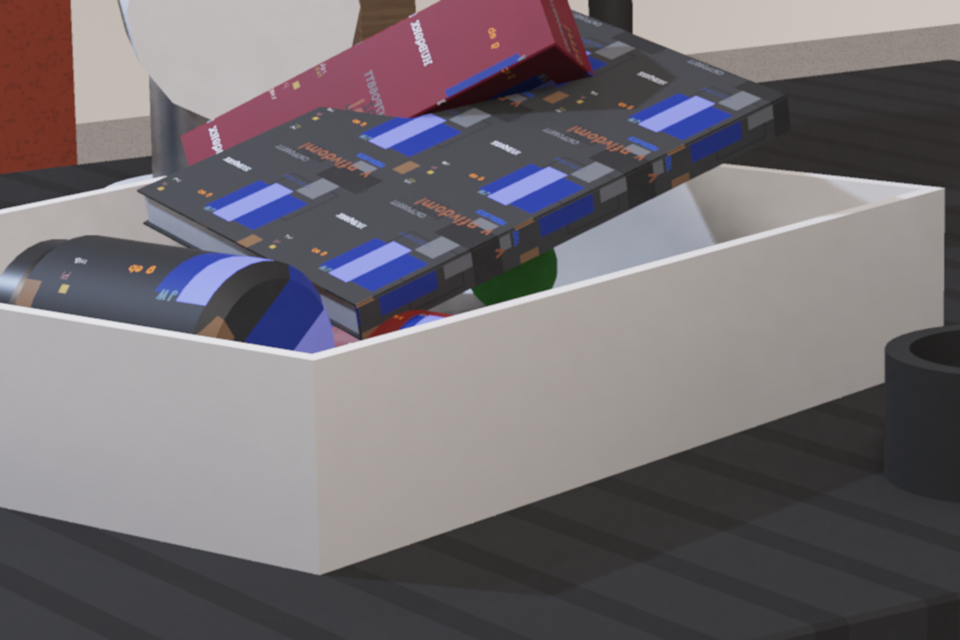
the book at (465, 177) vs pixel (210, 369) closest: Pixel (210, 369).
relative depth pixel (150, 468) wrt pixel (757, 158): -0.78 meters.
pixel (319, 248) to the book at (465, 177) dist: 0.07 meters.
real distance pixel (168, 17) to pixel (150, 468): 0.47 meters.
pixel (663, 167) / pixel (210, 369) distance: 0.27 meters.
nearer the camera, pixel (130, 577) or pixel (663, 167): Pixel (130, 577).
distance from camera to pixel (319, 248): 1.42 meters.
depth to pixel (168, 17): 1.71 meters.
